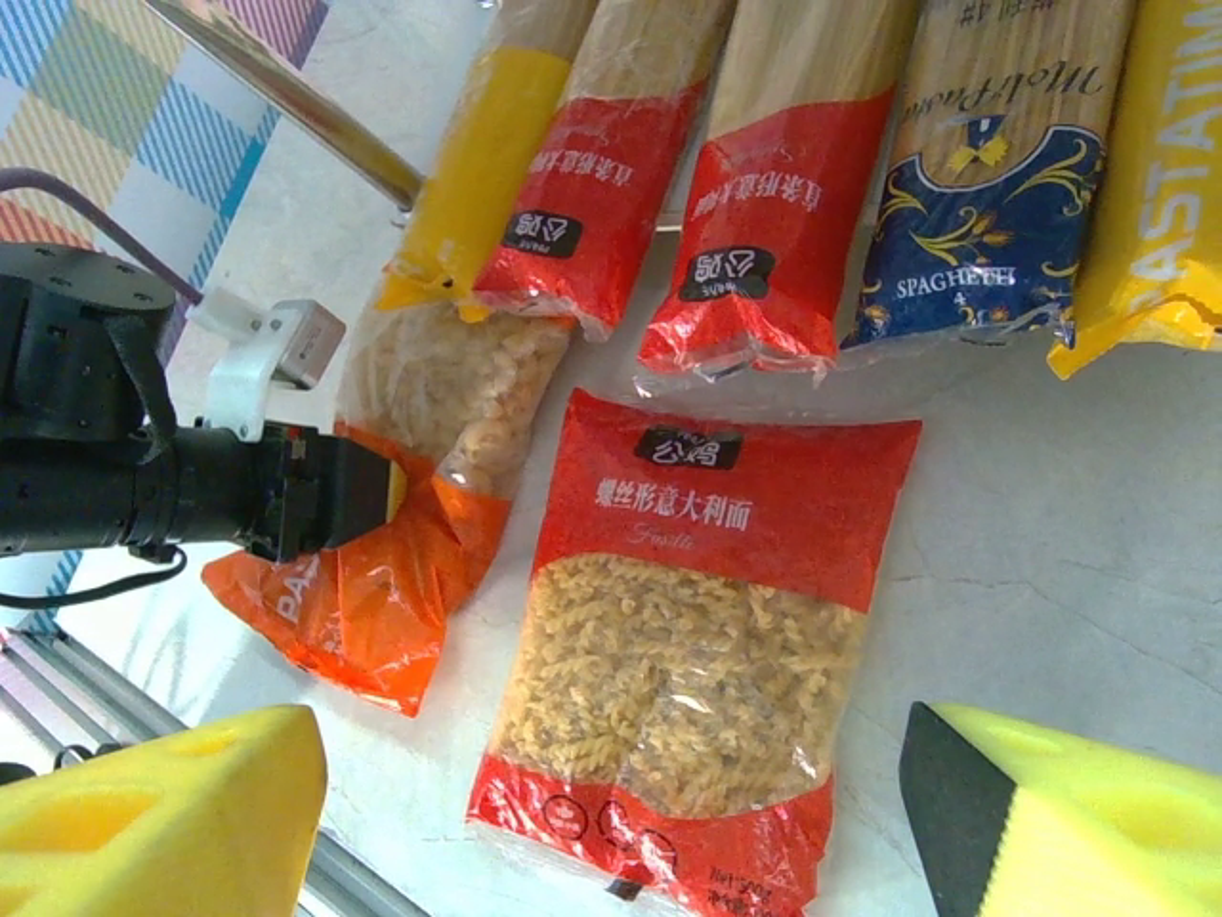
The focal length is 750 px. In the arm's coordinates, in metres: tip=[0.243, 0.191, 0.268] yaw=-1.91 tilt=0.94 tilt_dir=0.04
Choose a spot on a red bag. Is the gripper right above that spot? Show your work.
Red bag: pixel (697, 650)
Where the gripper would land: (901, 759)
Gap right in the picture ≈ -0.073 m
Gap up in the picture ≈ 0.044 m
Picture right, in the arm's axes = (cos(yaw), sin(yaw)) = (cos(-1.91), sin(-1.91)) = (-0.333, -0.943)
Picture up, in the arm's axes = (-sin(yaw), cos(yaw)) = (0.943, -0.333)
Move = gap right · picture right + gap up · picture up = -0.073 · (-0.333, -0.943) + 0.044 · (0.943, -0.333) = (0.066, 0.054) m
New position = tip + move = (0.243, 0.191) + (0.066, 0.054) = (0.309, 0.245) m
Distance to move = √(0.066² + 0.054²) = 0.085 m
Lined up (within 0.02 m)? 0.085 ≥ 0.02, so no
